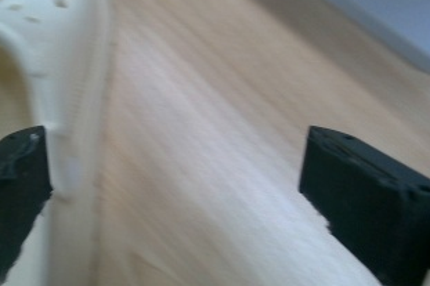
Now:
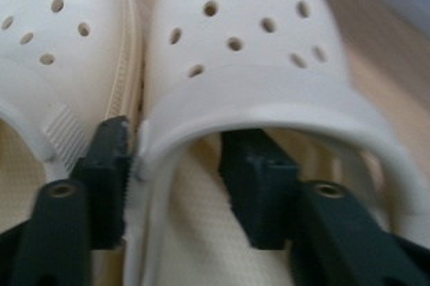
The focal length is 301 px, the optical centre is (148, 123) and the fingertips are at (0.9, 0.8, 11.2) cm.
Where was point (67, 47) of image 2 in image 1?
[48, 14]
